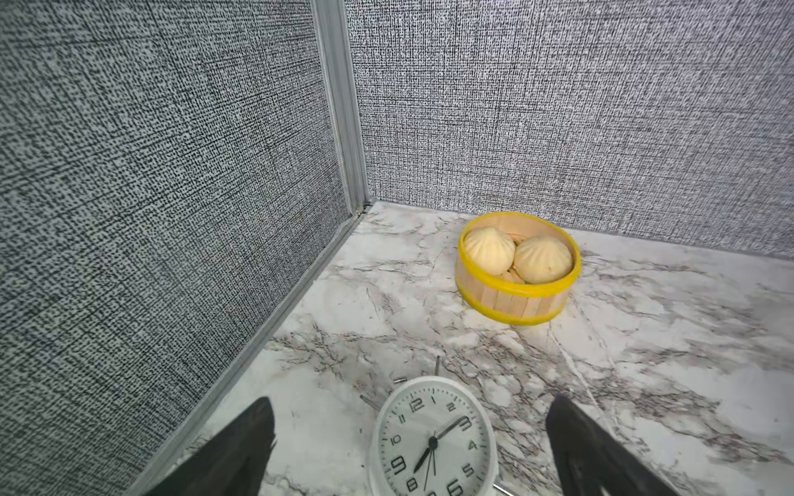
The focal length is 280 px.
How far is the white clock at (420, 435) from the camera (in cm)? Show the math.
Actual size ≈ 9.9 cm
Edges: (373, 435), (493, 435)
Size in the image = 493 − 373 = 120 px
Distance from the camera = focal length × actual size / size in the image = 280 × 9.9 / 120 = 23.1 cm
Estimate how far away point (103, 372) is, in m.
0.262
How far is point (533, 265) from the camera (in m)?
0.369
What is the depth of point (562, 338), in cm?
35.1
